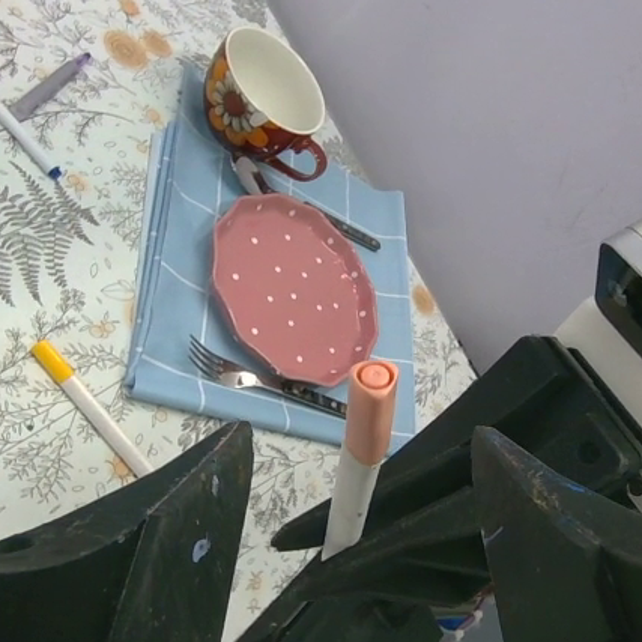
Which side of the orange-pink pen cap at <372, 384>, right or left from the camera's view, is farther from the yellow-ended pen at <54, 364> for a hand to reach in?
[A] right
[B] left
[A]
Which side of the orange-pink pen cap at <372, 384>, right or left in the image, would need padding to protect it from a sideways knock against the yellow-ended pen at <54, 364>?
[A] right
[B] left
[B]
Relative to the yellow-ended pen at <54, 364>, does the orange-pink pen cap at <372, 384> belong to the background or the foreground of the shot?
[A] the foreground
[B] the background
[A]
